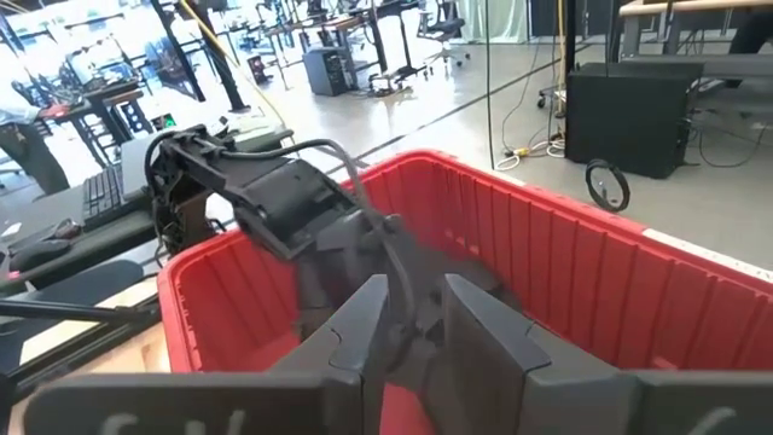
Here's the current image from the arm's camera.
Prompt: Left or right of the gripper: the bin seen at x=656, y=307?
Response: right

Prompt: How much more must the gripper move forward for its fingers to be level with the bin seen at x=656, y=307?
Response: 22.4 cm

